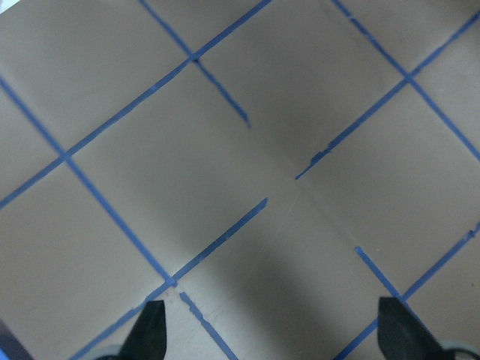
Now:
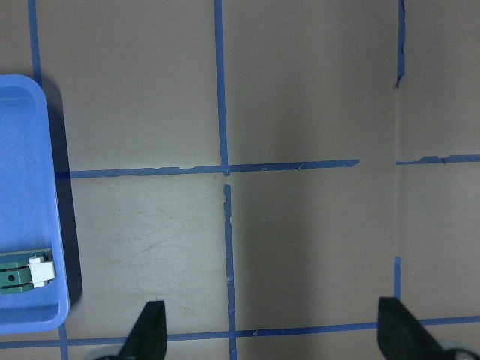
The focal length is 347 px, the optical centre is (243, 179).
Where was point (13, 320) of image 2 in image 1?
out of view
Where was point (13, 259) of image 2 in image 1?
out of view
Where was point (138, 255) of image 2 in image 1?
hidden
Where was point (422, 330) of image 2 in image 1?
on the gripper
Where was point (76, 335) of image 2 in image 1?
out of view
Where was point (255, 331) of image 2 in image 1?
out of view
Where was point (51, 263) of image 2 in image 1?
out of view
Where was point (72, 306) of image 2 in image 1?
out of view
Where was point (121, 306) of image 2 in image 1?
out of view
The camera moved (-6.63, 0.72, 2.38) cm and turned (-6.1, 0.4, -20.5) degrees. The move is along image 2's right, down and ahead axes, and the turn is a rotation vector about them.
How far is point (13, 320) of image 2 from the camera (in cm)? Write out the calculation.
Match in image 1: out of view, so can't triangulate
Depth ≈ 46.7 cm
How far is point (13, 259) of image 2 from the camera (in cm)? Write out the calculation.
Match in image 1: out of view, so can't triangulate
Depth ≈ 45.0 cm
